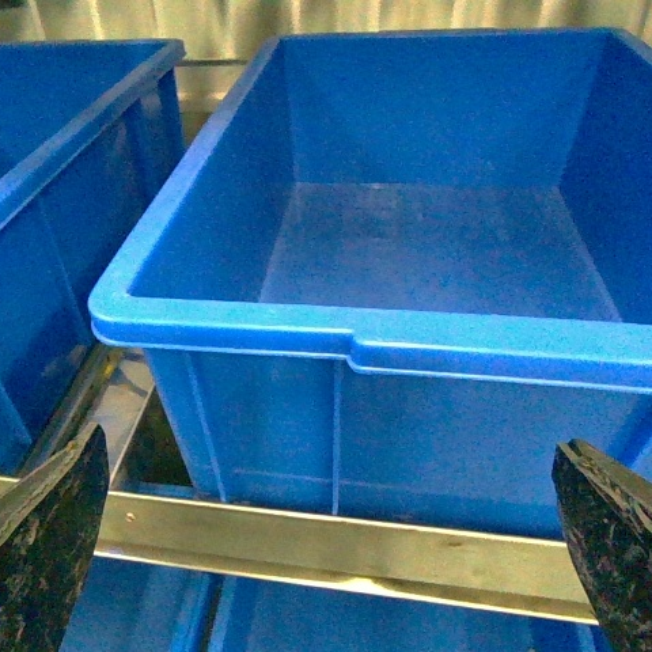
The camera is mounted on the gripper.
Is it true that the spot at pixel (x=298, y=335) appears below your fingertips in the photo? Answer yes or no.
No.

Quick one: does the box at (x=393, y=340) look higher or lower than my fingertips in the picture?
Higher.

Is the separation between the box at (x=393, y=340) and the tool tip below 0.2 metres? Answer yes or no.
Yes.

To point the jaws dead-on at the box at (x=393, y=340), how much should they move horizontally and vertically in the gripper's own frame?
0.032 metres to the right, 0.033 metres down.

